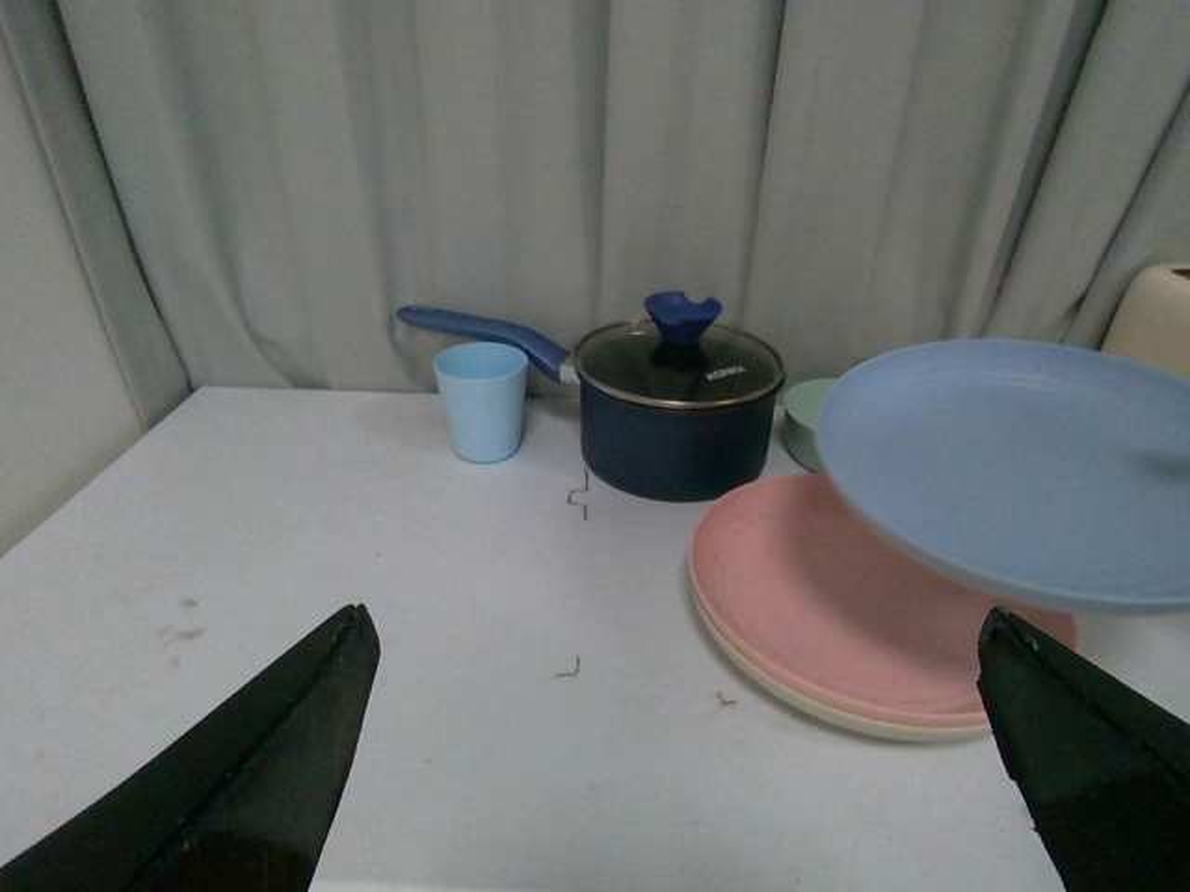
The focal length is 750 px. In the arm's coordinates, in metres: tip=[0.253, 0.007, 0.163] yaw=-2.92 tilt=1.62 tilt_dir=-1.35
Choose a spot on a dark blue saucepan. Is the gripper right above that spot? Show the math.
Dark blue saucepan: at (674, 420)
Spot straight below the gripper: below the picture
Offset right in the picture ≈ 0.054 m
Offset up in the picture ≈ 0.407 m
Picture right, in the arm's axes = (cos(yaw), sin(yaw)) = (cos(-2.92), sin(-2.92)) = (-0.976, -0.220)
Picture up, in the arm's axes = (-sin(yaw), cos(yaw)) = (0.220, -0.976)
Move = offset right * picture right + offset up * picture up = 0.054 * (-0.976, -0.220) + 0.407 * (0.220, -0.976) = (0.037, -0.409) m
Goal = tip + move = (0.253, 0.007) + (0.037, -0.409) = (0.290, -0.402) m
Length of the move = sqrt(0.037^2 + (-0.409)^2) = 0.411 m
Lined up (within 0.02 m)? 0.411 >= 0.02, so no
